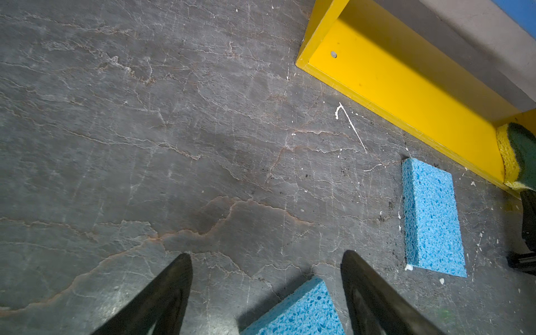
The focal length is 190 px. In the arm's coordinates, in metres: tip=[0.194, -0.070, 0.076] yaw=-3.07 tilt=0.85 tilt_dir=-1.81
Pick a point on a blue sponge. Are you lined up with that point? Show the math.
Blue sponge: pixel (434, 248)
Where the gripper would land if it went straight down: (237, 251)
Error right in the image ≈ 0.221 m
Error up in the image ≈ -0.004 m
Image right, in the arm's axes = (cos(yaw), sin(yaw)) = (cos(-3.07), sin(-3.07)) = (-0.997, -0.072)
Image up, in the arm's axes = (-sin(yaw), cos(yaw)) = (0.072, -0.997)
Move = error right × image right + error up × image up = 0.221 × (-0.997, -0.072) + (-0.004) × (0.072, -0.997) = (-0.221, -0.012) m
New position = tip + move = (0.194, -0.070) + (-0.221, -0.012) = (-0.027, -0.082) m
Distance to move = √((-0.221)² + (-0.012)²) = 0.221 m
Lined up (within 0.02 m)? 0.221 ≥ 0.02, so no
